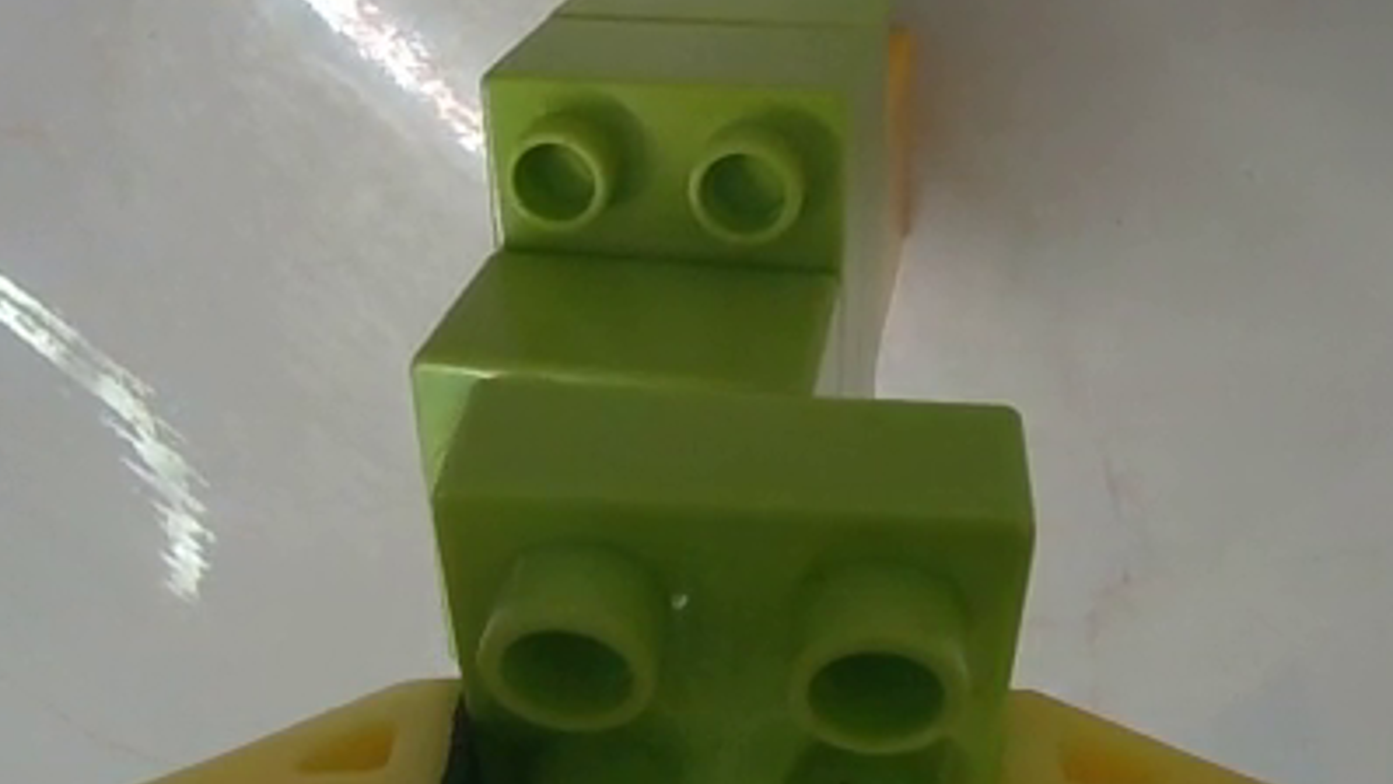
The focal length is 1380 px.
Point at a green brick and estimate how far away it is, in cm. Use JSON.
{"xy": [733, 607], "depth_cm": 7.6}
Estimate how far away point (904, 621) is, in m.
0.07
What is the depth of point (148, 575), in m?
0.26
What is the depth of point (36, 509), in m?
0.26
